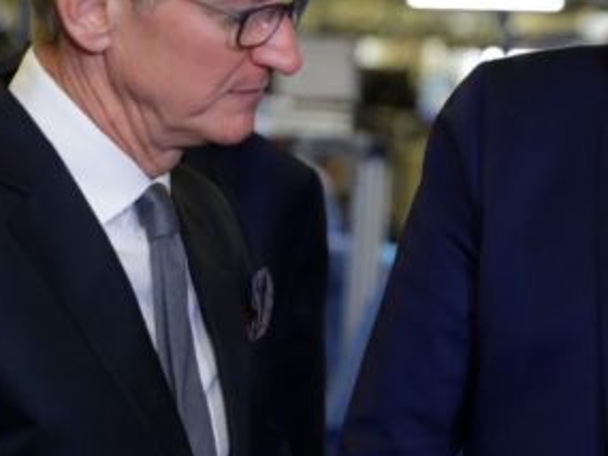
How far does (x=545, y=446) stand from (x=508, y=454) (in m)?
0.04

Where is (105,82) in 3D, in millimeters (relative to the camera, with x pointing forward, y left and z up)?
(1889, 150, 111)

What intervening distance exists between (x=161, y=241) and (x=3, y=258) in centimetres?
19

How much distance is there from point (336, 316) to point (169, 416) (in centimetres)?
637

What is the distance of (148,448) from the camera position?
184 centimetres

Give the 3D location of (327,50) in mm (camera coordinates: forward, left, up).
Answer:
(9707, -92, 698)

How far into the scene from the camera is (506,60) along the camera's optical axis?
2.22 metres

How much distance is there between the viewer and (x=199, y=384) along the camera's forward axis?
1955mm

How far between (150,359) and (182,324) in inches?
3.7

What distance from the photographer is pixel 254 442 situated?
81.8 inches

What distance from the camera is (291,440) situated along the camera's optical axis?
2.44 metres

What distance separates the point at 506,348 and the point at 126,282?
1.34ft

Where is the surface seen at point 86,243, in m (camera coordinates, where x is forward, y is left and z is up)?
(1.84, 0.16, -0.01)

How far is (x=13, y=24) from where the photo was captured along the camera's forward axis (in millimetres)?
14419

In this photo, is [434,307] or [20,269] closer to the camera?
[20,269]

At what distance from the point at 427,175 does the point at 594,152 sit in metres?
0.15

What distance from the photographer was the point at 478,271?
2.15 meters

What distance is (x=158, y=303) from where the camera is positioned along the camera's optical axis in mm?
1918

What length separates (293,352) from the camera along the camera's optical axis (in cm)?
243
